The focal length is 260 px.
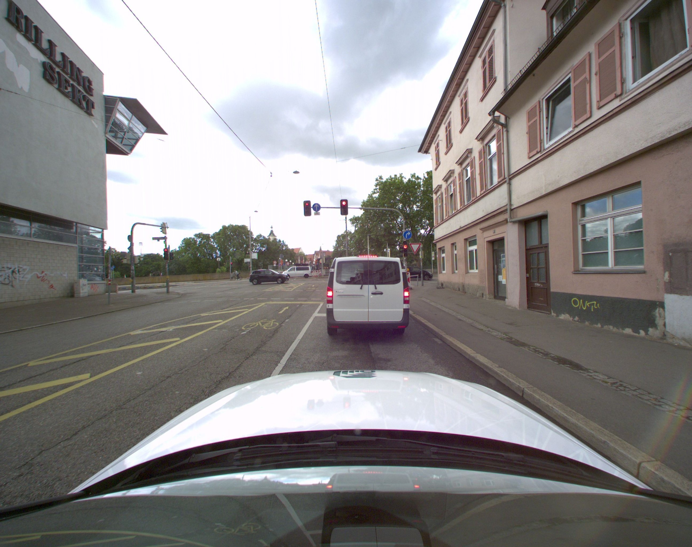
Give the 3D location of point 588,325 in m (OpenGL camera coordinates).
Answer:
(5.82, -1.29, -6.36)

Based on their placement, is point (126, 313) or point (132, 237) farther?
point (132, 237)

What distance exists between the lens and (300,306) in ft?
35.9

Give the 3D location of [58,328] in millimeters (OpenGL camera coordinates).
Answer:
(-8842, -1694, -7817)

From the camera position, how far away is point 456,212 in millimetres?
14612

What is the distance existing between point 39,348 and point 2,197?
463 inches

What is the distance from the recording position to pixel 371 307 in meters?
5.58

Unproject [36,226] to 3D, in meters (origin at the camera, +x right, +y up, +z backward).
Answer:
(-17.40, 2.48, -14.31)

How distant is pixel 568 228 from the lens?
6.96m

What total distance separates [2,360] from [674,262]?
12.3 meters

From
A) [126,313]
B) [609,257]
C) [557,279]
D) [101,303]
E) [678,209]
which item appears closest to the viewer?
[678,209]

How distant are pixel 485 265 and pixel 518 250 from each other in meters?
2.50

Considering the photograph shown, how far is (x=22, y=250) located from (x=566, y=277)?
23850 mm

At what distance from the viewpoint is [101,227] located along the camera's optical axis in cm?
1761

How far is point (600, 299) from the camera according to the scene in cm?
611

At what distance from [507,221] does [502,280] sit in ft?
8.36

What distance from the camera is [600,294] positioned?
6.12 metres

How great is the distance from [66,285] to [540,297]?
25.0 meters

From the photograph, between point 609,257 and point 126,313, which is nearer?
point 609,257

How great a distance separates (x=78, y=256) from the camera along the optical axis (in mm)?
17030

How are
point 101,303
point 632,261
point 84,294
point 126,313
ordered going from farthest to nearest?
1. point 84,294
2. point 101,303
3. point 126,313
4. point 632,261

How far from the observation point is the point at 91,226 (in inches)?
662

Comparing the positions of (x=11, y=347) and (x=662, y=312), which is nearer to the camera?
(x=662, y=312)
